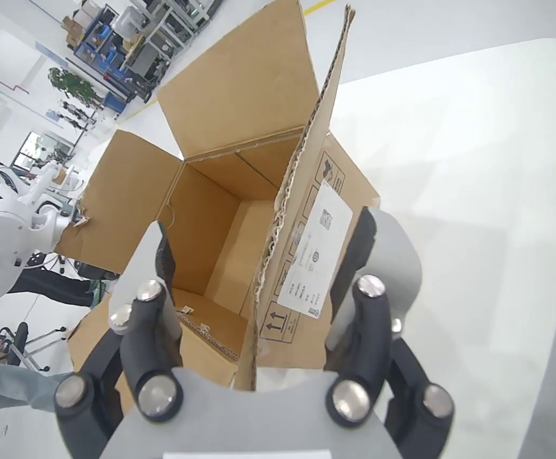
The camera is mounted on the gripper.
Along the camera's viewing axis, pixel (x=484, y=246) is 27.2 cm out.
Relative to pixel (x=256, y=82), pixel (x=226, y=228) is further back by 26.6 cm.
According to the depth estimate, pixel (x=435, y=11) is 137.2 cm from the camera.
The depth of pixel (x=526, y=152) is 27.6 cm.
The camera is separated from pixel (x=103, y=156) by 39.0 cm.
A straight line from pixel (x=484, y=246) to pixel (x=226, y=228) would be 42.6 cm long.
